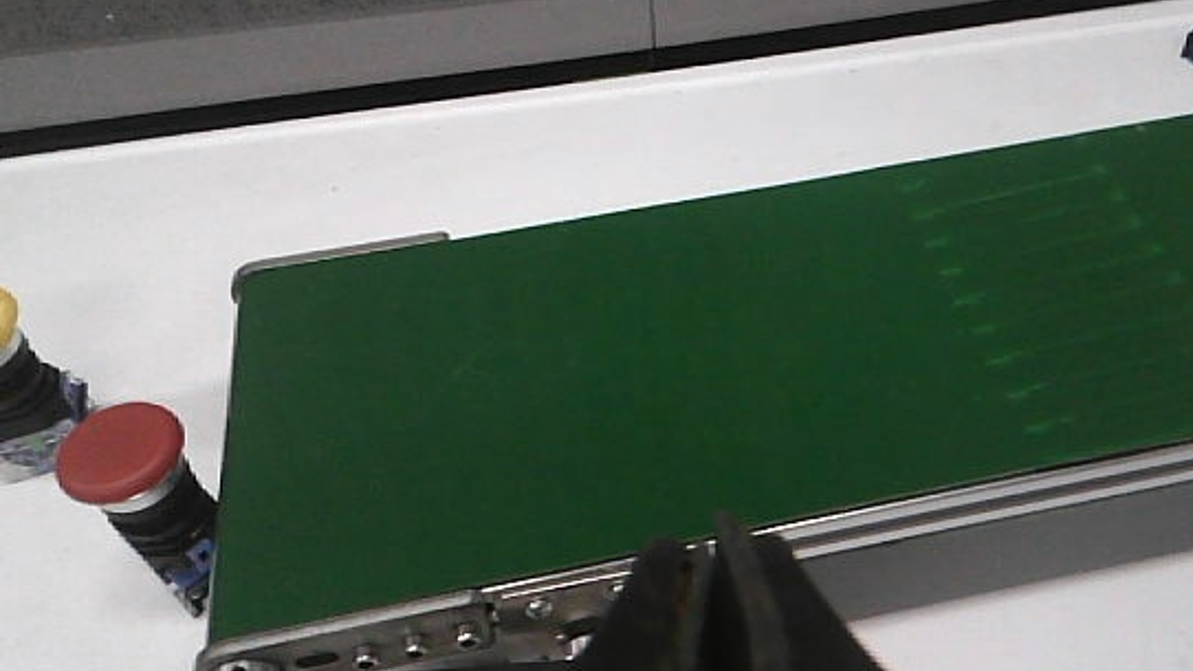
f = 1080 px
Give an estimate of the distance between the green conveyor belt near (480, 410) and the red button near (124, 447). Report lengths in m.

0.111 m

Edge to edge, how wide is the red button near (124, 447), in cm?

3.8 cm

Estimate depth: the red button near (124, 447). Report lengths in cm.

34.3 cm

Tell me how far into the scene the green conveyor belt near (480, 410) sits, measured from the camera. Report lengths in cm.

35.5 cm

